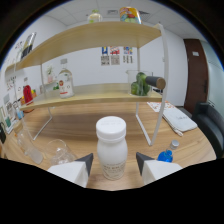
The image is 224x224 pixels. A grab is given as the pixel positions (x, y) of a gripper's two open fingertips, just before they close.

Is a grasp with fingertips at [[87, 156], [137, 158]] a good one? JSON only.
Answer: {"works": false, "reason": "slips"}

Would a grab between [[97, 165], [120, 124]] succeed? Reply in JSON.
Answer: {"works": true}

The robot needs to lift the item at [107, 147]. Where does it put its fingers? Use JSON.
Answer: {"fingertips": [[90, 142], [133, 141]]}

